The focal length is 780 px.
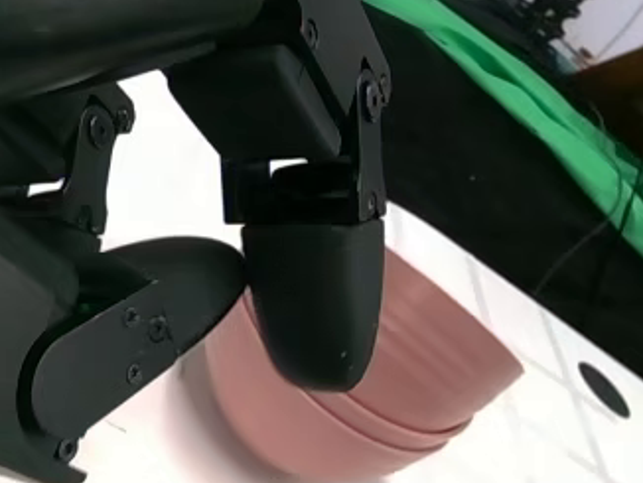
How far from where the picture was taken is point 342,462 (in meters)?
0.292

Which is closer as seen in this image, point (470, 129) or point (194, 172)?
point (194, 172)

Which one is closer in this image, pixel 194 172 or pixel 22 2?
pixel 22 2

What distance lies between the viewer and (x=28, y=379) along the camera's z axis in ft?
0.315

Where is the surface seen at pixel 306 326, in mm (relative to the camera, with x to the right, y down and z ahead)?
(-3, 15, 143)

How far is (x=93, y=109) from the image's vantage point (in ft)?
0.440

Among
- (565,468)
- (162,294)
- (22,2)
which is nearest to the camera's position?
(22,2)

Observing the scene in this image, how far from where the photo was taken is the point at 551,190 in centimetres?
96.3

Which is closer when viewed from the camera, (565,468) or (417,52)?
(565,468)

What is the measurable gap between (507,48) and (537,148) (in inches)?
11.35

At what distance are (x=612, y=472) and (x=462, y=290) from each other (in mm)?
168

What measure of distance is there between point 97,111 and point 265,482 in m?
0.217

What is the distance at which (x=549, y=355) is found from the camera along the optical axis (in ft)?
2.153

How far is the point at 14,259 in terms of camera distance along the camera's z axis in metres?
0.095

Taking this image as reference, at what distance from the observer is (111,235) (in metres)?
0.368

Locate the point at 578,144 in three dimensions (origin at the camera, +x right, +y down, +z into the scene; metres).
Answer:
(0.304, -0.115, 0.942)

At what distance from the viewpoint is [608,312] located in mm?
1041

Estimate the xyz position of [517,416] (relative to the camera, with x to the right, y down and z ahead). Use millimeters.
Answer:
(128, 115, 525)

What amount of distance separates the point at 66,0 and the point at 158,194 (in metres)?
0.366

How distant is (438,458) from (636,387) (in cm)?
40.8

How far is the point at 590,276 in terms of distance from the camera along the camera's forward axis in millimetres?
1015

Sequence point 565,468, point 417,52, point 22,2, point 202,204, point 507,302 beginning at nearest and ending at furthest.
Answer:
point 22,2 < point 202,204 < point 565,468 < point 507,302 < point 417,52

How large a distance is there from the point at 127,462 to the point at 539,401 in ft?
1.216
